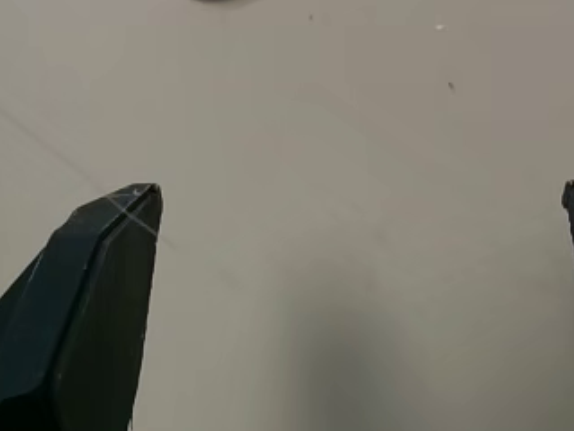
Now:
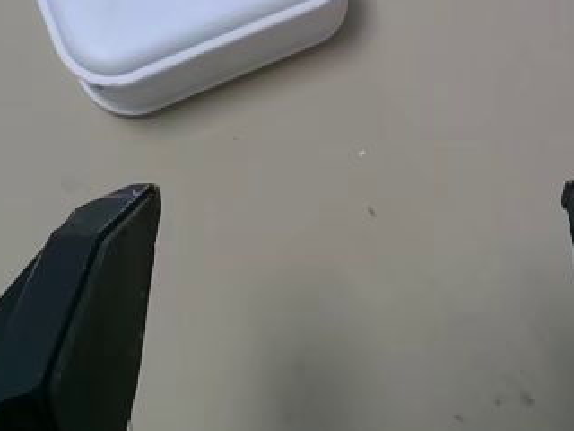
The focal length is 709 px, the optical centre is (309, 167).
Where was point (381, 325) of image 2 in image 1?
[463, 201]
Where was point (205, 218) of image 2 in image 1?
[283, 98]
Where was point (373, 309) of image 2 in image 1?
[456, 185]
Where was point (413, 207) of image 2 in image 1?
[495, 82]
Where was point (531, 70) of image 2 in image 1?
out of view
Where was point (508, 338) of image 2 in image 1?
out of view
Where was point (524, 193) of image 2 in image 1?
out of view
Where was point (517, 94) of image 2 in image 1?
out of view
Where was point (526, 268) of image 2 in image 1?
out of view
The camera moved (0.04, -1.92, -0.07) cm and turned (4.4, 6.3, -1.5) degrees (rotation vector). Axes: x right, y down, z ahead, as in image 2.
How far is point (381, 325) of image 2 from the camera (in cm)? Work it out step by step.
Same point in image 1: (463, 201)
Lens distortion: small
With the camera's turn undone = (463, 201) rotated by (-4.4, -6.3, 1.5) degrees = (382, 258)
Shift in y = 258 - 325 = -67 px
Pixels from centre = 258 - 167 = 91 px
Depth = (focal length * move down - pixels from centre * move ahead) / shift = (709 * (-1.92) - 91 * (-0.07)) / (-67) = (-1361.28 - (-6.37)) / (-67) = -1354.91 / (-67) = 20.2 cm
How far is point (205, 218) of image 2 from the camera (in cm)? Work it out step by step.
Same point in image 1: (283, 98)
Lens distortion: small
With the camera's turn undone = (283, 98) rotated by (-4.4, -6.3, 1.5) degrees = (206, 151)
Shift in y = 151 - 218 = -67 px
Pixels from centre = 151 - 167 = -16 px
Depth = (focal length * move down - pixels from centre * move ahead) / shift = (709 * (-1.92) - (-16) * (-0.07)) / (-67) = (-1361.28 - 1.12) / (-67) = -1362.4 / (-67) = 20.3 cm
